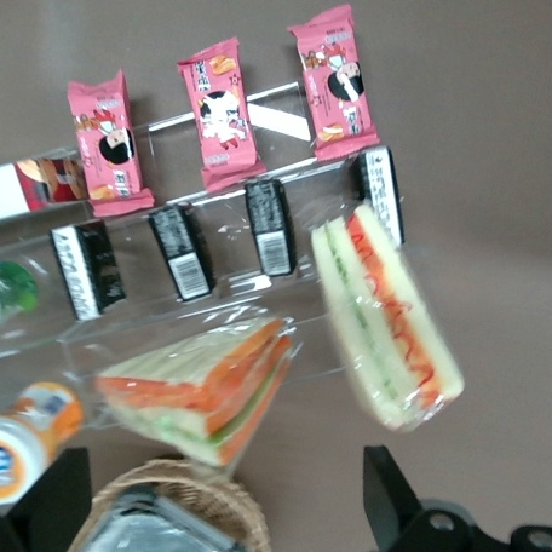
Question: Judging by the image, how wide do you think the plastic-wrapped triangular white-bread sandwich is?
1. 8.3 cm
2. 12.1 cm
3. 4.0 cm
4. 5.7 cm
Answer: 4.

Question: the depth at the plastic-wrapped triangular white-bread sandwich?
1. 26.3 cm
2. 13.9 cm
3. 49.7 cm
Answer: 1.

